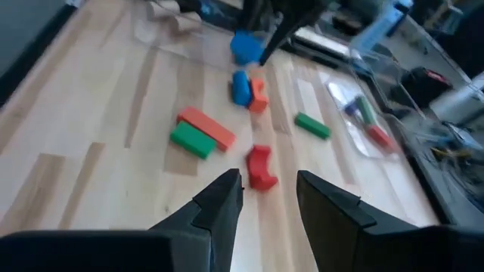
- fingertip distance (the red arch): 25.7cm
